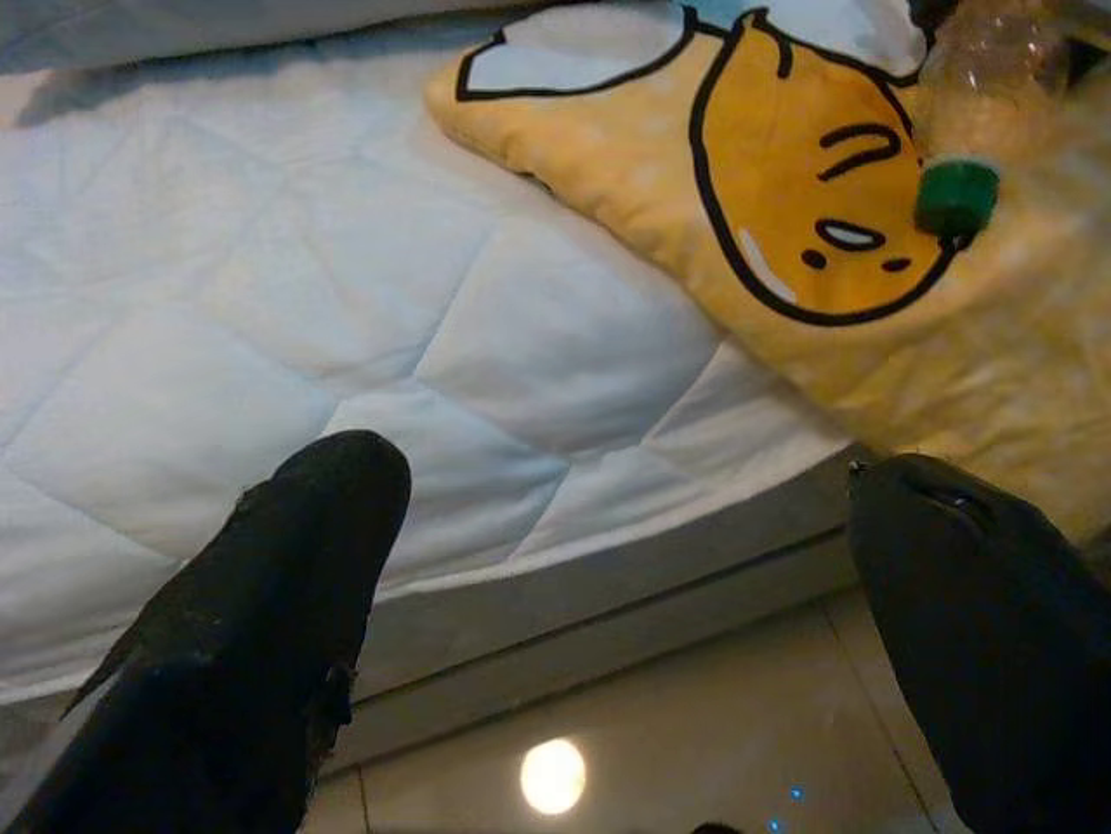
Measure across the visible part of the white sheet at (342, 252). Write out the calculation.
Real span ≈ 31.7 cm
Opposite edges: (290, 45), (427, 589)
Span in pixels = √((427 - 290)² + (589 - 45)²) = 561 px
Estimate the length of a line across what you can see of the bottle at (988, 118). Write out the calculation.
Real span ≈ 5.5 cm
Opposite edges: (919, 91), (1040, 138)
Span in pixels = √((1040 - 919)² + (138 - 91)²) = 130 px
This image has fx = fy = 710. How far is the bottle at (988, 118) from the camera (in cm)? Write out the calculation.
Distance from the camera = focal length · real span / span in pixels = 710 · 5.5 / 130 = 30.0 cm
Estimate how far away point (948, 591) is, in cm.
7.7
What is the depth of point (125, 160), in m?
0.388
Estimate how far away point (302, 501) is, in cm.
7.5
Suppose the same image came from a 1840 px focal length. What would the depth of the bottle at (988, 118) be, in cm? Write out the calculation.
Distance from the camera = focal length · real span / span in pixels = 1840 · 5.5 / 130 = 77.8 cm
